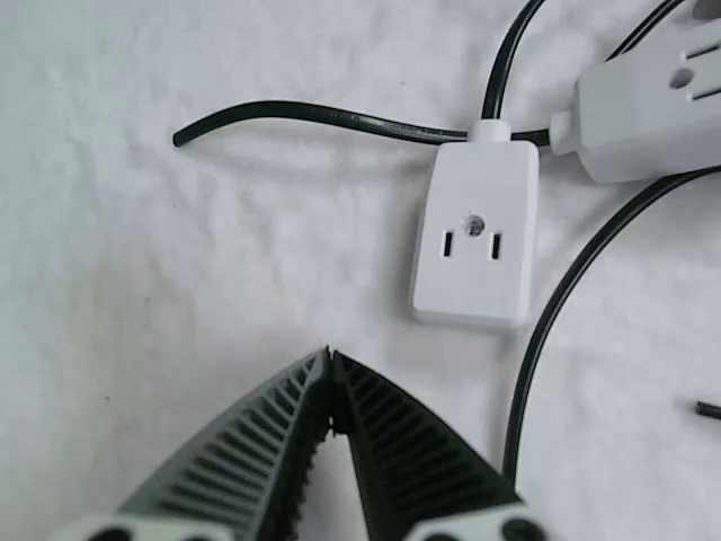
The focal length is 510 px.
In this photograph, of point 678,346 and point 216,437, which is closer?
point 216,437

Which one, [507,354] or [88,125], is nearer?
[507,354]

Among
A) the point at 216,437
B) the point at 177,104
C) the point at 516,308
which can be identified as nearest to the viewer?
the point at 216,437

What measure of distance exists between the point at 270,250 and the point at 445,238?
0.193 feet

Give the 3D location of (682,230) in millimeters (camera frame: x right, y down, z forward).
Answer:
(84, -11, 135)

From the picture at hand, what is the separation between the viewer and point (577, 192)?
5.65 inches

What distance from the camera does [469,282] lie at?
0.417ft

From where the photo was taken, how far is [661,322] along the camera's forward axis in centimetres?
13.1

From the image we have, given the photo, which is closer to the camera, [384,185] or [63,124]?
[384,185]

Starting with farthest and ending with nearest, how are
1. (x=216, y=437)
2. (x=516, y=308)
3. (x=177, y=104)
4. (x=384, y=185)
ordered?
(x=177, y=104) > (x=384, y=185) > (x=516, y=308) > (x=216, y=437)

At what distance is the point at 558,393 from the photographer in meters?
0.132

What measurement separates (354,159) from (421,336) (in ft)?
0.199

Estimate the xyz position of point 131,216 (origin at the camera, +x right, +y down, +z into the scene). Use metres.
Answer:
(-0.081, -0.019, 0.178)

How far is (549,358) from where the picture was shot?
5.31 inches

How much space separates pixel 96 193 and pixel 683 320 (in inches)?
7.48

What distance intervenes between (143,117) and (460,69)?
0.374 feet

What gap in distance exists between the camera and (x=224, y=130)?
17.7cm

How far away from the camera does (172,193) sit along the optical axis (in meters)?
0.176

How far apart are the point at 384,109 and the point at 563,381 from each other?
0.320 feet

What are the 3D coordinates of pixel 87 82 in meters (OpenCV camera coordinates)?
(-0.106, -0.073, 0.198)

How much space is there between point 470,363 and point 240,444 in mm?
70

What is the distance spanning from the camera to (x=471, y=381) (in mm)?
138

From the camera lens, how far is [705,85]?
11.5 centimetres
